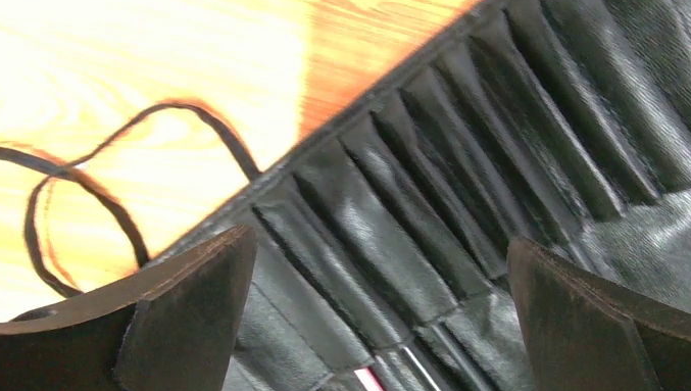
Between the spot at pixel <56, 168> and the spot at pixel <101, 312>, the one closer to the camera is the spot at pixel <101, 312>.
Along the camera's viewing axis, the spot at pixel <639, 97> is 0.138 meters out.
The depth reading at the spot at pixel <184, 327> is 0.100 meters.
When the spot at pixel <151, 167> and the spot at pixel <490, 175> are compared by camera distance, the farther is the spot at pixel <151, 167>.
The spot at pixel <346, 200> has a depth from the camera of 0.171 meters.
